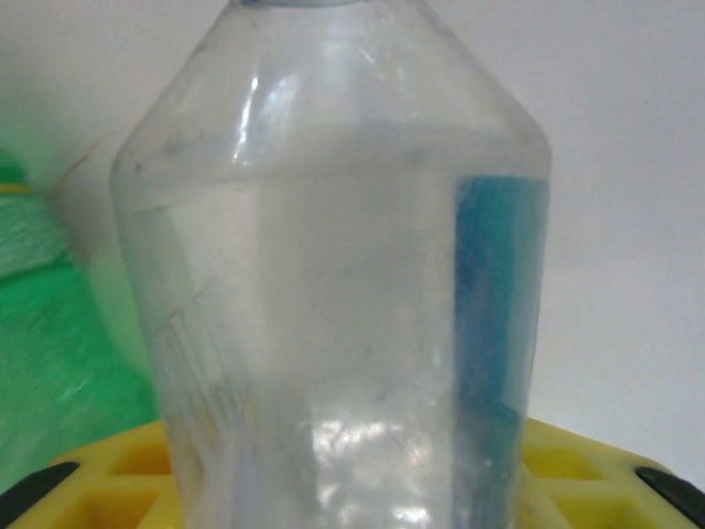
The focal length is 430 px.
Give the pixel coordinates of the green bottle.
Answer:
(44,331)

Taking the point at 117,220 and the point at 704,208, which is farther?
the point at 117,220

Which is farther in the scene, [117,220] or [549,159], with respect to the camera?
[117,220]

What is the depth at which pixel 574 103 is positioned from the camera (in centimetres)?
11.2

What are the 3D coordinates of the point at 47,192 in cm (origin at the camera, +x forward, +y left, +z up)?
(13.9, 9.8, 2.3)

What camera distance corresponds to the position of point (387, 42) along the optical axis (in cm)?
12.1

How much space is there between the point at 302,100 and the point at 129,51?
53 mm

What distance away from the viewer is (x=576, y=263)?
0.394 feet

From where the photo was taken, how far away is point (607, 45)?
10.8 centimetres

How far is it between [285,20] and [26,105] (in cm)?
8.6

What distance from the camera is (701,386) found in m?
0.122

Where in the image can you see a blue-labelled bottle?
(331, 276)

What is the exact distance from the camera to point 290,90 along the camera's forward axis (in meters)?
0.128

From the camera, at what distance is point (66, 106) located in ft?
0.434

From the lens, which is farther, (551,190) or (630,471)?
(551,190)

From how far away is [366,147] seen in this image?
0.408 feet

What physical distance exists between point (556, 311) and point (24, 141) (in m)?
0.172

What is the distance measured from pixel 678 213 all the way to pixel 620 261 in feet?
0.060

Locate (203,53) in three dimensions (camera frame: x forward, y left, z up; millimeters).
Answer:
(124, 43, 61)
